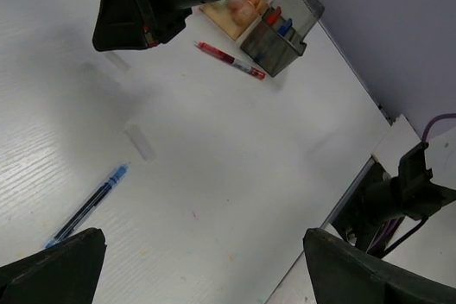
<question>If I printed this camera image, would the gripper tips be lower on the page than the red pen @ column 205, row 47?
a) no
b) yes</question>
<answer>b</answer>
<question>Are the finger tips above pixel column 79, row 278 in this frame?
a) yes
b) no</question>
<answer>a</answer>
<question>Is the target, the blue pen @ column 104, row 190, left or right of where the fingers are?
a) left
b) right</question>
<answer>a</answer>
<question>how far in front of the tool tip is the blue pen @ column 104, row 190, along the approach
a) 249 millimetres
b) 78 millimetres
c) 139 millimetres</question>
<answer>c</answer>
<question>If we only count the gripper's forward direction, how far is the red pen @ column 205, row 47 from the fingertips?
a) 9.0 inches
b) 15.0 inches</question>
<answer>b</answer>
